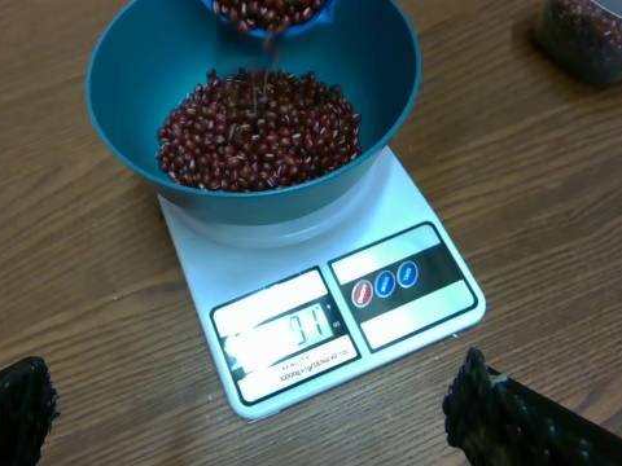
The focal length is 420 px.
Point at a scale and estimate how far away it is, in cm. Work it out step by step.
Location: (331, 290)
Endpoints: (199, 312), (440, 222)
Size in the image = sqrt((440 - 199)^2 + (312 - 222)^2) = 257 px
Actual size ≈ 15.0 cm
Depth = focal length * actual size / size in the image = 420 * 15.0 / 257 = 24.5 cm
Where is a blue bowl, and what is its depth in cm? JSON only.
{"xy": [167, 40], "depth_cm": 26.0}
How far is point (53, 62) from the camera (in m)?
0.374
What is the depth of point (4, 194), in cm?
31.1
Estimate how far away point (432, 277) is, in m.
0.237
